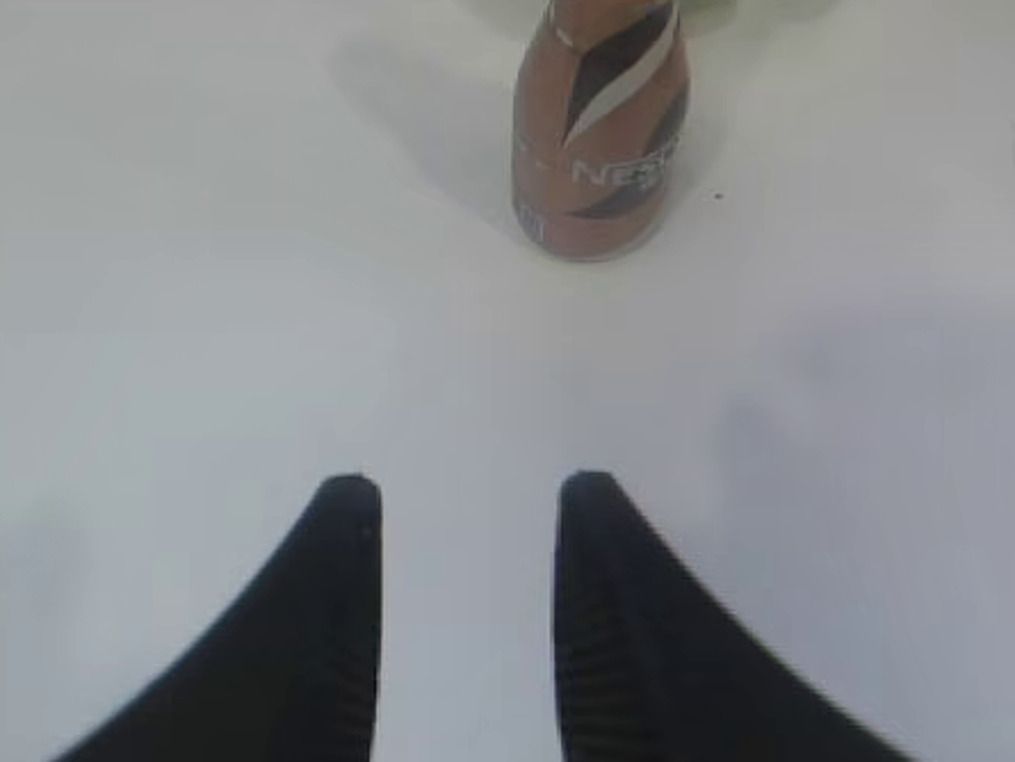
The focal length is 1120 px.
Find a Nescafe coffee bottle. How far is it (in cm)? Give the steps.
Pixel: (605, 69)
Edges: (542, 26), (684, 61)
Size in pixels = √((684 − 542)² + (61 − 26)²) = 146 px
Physical size ≈ 4.5 cm
Depth = focal length × physical size ÷ size in pixels = 1120 × 4.5 ÷ 146 = 34.5 cm
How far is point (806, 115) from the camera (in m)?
0.458
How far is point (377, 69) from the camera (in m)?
0.477
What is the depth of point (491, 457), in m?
0.386
